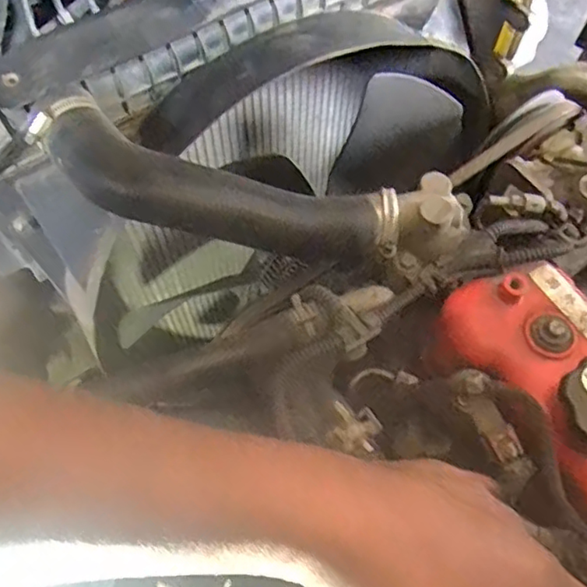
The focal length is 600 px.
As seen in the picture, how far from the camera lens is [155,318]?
0.591m

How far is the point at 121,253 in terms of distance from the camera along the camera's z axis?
626mm

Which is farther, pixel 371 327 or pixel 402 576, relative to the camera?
pixel 371 327

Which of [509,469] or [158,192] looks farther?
[158,192]

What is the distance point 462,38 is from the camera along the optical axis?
0.596 m

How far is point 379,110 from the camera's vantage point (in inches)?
21.97

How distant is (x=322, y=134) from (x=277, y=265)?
0.144 meters

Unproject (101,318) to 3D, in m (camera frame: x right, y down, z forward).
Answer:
(-0.221, 0.028, 0.684)

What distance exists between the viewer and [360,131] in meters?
0.580

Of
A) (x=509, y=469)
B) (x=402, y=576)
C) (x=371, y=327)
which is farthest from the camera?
(x=371, y=327)

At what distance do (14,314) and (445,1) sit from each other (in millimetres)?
558

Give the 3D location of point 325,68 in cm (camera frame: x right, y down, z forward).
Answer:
(2.7, -18.8, 49.9)

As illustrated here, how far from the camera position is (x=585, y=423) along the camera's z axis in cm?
32.6

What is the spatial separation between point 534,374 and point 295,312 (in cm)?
15.3

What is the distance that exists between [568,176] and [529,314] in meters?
0.200

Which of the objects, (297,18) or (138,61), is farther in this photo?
(297,18)

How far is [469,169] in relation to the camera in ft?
1.710

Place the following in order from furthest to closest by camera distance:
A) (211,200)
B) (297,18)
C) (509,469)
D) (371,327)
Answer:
(297,18)
(211,200)
(371,327)
(509,469)

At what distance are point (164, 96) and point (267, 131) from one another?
88 mm

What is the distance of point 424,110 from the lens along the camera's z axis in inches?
22.57

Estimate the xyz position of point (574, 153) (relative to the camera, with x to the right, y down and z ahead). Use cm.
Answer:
(24.8, -12.4, 52.6)

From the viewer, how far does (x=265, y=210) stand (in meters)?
0.401

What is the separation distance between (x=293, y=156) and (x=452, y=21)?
0.213 m
